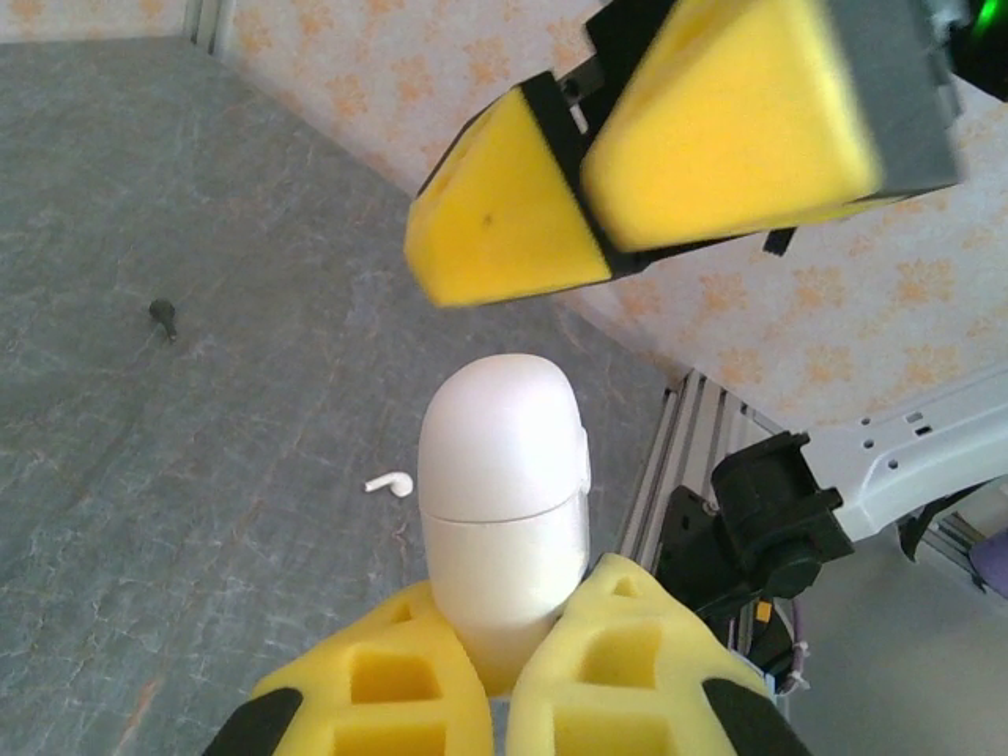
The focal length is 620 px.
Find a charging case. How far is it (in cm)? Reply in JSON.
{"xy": [504, 489], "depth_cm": 7.2}
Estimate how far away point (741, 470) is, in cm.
42.1
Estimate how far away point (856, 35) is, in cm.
8.8
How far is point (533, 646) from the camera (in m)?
0.078
